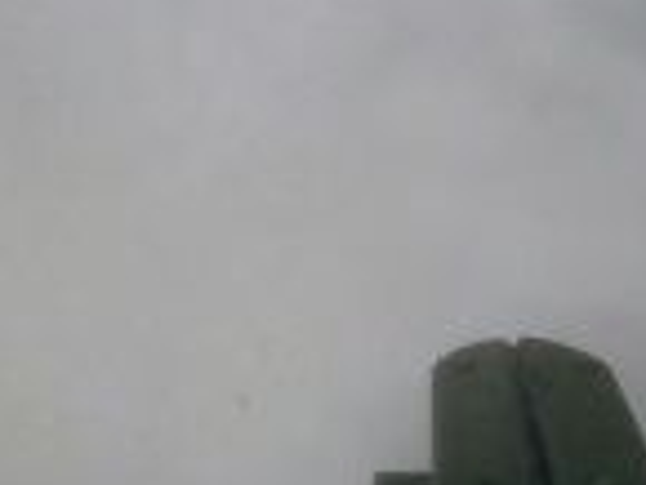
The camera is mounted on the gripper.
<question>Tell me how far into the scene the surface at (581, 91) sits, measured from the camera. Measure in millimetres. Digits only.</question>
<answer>138</answer>
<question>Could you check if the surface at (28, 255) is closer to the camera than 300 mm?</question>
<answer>yes</answer>
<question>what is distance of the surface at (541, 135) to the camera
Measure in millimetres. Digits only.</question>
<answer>136</answer>
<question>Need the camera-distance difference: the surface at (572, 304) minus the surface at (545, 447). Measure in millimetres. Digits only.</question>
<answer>46</answer>
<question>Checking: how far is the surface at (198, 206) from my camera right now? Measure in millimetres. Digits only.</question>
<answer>145</answer>
